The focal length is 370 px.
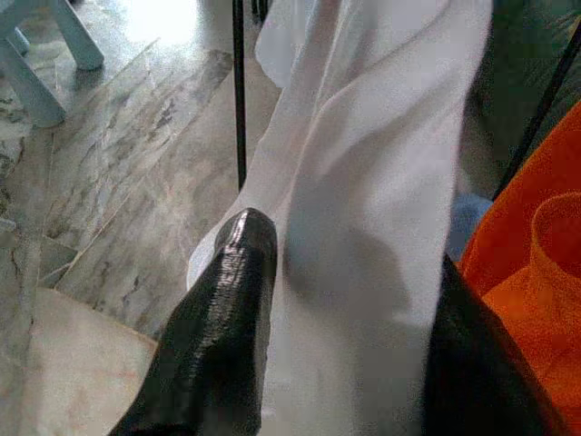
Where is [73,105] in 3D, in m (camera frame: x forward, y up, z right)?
(1.021, 0.301, -0.600)

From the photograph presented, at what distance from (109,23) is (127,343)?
102.4cm

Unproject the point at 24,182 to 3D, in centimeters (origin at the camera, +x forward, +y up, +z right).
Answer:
(90.1, 8.0, -64.9)

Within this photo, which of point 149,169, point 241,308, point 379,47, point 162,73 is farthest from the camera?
point 162,73

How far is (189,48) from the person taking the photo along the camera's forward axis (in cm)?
116.9

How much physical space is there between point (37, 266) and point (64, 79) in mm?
573

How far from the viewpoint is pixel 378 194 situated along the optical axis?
7.4 cm

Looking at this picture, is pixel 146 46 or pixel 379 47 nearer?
pixel 379 47

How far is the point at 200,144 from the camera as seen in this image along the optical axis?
992 millimetres

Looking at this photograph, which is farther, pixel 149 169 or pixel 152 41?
pixel 152 41

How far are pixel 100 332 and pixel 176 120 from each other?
57.7 centimetres

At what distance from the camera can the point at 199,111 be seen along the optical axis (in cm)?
104.7

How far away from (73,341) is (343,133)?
836 millimetres

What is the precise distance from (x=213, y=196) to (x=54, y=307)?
16.26 inches

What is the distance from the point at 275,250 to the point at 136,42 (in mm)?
1309

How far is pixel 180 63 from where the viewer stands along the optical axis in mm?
1134

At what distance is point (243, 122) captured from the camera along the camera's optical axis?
683mm

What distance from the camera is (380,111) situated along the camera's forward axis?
0.08 metres

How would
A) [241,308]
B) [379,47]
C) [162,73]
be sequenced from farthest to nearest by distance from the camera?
[162,73]
[379,47]
[241,308]

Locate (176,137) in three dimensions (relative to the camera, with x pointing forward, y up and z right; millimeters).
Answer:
(996, 207, -306)

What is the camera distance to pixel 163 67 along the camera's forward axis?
111.8cm

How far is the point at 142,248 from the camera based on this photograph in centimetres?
84.2

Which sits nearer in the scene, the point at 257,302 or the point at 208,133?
the point at 257,302
